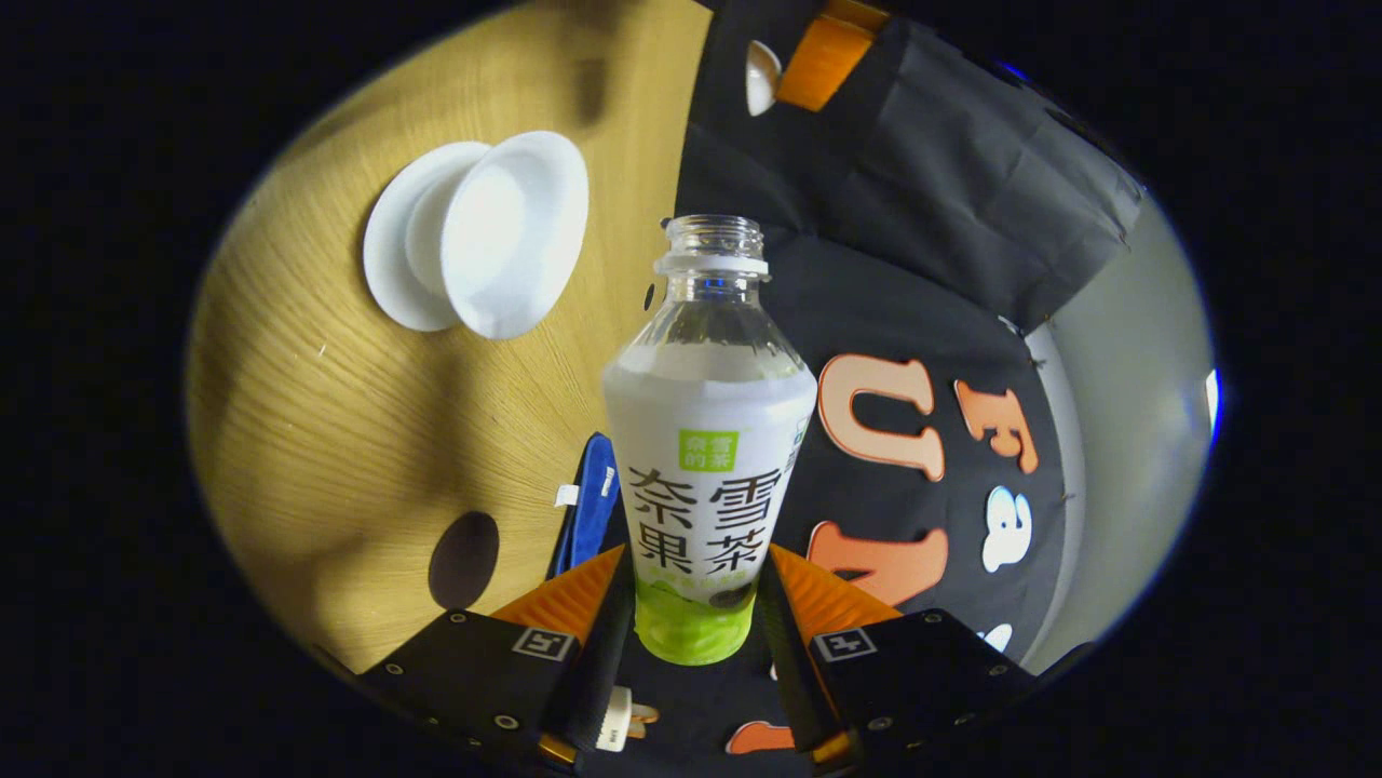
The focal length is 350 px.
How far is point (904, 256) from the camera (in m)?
0.749
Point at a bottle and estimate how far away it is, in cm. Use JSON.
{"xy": [707, 379], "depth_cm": 7.0}
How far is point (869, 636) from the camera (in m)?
0.058
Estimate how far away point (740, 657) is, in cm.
35.6
